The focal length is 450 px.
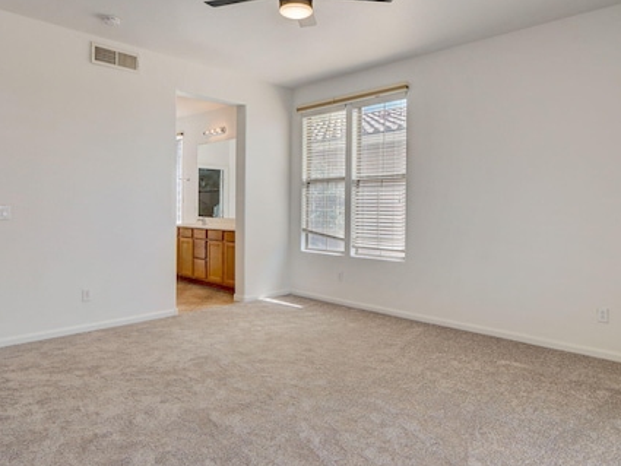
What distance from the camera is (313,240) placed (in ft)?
19.0

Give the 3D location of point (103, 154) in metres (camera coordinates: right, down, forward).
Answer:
(-1.95, -0.76, 4.39)

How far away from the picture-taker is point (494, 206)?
13.2 ft

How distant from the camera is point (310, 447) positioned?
2237mm

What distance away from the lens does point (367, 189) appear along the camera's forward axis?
5089 millimetres

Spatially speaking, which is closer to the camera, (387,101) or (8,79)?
(8,79)

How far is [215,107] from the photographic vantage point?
6.98m

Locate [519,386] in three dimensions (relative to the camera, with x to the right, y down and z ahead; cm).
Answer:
(140, 102, 293)

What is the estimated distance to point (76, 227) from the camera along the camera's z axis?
4.28m

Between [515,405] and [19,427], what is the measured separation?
2.74m

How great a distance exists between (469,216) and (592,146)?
3.98ft

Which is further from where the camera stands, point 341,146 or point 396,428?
point 341,146

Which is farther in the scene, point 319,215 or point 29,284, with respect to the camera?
point 319,215

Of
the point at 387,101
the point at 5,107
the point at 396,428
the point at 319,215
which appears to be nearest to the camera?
the point at 396,428

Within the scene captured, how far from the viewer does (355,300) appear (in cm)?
528

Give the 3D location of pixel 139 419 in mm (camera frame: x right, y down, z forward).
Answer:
(-919, 1012, 2570)

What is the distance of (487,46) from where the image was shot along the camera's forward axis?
3.99 metres

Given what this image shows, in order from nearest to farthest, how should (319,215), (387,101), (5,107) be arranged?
1. (5,107)
2. (387,101)
3. (319,215)

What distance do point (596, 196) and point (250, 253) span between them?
3.80 metres

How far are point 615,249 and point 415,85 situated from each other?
8.00 feet

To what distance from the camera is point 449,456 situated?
2125 millimetres

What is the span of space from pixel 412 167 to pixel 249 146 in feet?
6.84

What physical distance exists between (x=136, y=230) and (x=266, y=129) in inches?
80.2
